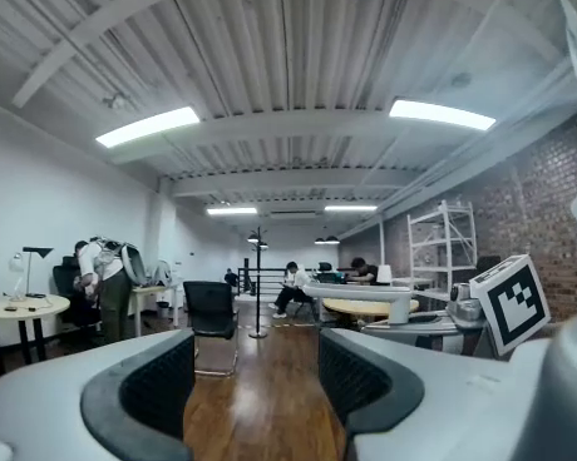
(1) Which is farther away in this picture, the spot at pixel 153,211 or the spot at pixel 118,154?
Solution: spot at pixel 153,211
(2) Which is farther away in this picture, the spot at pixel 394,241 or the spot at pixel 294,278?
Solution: spot at pixel 394,241
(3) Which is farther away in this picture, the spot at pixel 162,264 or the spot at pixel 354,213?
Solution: spot at pixel 354,213
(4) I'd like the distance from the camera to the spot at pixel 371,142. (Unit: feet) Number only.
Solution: 8.9
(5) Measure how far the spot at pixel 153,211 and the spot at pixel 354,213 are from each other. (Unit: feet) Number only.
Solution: 16.6
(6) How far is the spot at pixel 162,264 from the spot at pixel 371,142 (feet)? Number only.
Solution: 12.0
